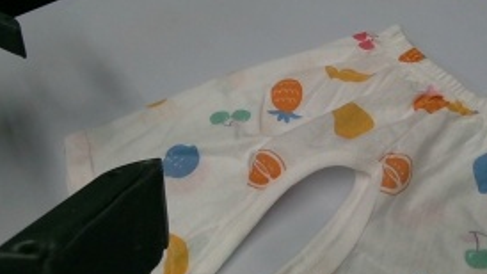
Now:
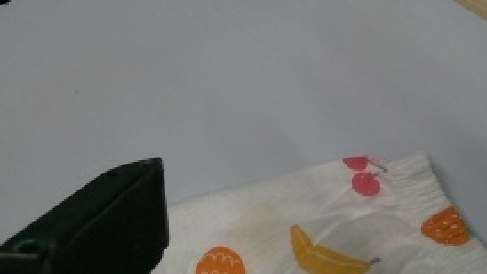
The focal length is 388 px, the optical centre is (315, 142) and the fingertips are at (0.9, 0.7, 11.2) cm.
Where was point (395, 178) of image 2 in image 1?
[382, 39]
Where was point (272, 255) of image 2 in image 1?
[316, 77]
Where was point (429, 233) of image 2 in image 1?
[403, 60]
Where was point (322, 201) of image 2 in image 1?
[342, 55]
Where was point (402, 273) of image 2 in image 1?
[388, 76]
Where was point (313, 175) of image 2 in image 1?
[335, 44]
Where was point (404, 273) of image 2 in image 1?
[389, 76]
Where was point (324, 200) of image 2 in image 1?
[343, 54]
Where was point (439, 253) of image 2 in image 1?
[409, 67]
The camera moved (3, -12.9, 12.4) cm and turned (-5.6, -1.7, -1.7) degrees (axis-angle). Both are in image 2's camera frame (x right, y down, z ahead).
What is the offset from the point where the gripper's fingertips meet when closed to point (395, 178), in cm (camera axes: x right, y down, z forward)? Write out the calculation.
Same point in image 1: (382, 39)
Lens distortion: small
Corrected for the turn = (382, 39) rotated by (5.6, 1.7, 1.7) degrees = (400, -1)
Shift in y = -1 - 178 = -179 px
Pixels from centre = -1 - 142 = -143 px
Depth = (focal length * move down - pixels from centre * move ahead) / shift = (388 * (-12.9) - (-143) * 12.4) / (-179) = (-5005.2 - (-1773.2)) / (-179) = -3232 / (-179) = 18.1 cm
Right of the camera = (x - centre x) * depth / focal length = (395 - 315) * 18.1 / 388 = 3.7 cm
Down from the camera = (y - centre y) * depth / focal length = (178 - 142) * 18.1 / 388 = 1.7 cm
From the fingertips = (right, down, depth) - fingertips = (3.7, 1.7, 18.1) - (0.9, 0.7, 11.2) = (2.8, 1.0, 6.9) cm
Would closing now pinch that exact spot? no
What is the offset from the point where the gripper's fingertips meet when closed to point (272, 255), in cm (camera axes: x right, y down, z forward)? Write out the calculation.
Same point in image 1: (316, 77)
Lens distortion: small
Corrected for the turn = (316, 77) rotated by (5.6, 1.7, 1.7) degrees = (330, 37)
Shift in y = 37 - 255 = -218 px
Pixels from centre = 37 - 142 = -105 px
Depth = (focal length * move down - pixels from centre * move ahead) / shift = (388 * (-12.9) - (-105) * 12.4) / (-218) = (-5005.2 - (-1302)) / (-218) = -3703.2 / (-218) = 17.0 cm
Right of the camera = (x - centre x) * depth / focal length = (272 - 315) * 17.0 / 388 = -1.9 cm
Down from the camera = (y - centre y) * depth / focal length = (255 - 142) * 17.0 / 388 = 5.0 cm
From the fingertips = (right, down, depth) - fingertips = (-1.9, 5.0, 17.0) - (0.9, 0.7, 11.2) = (-2.8, 4.3, 5.8) cm
Would closing now pinch that exact spot? no
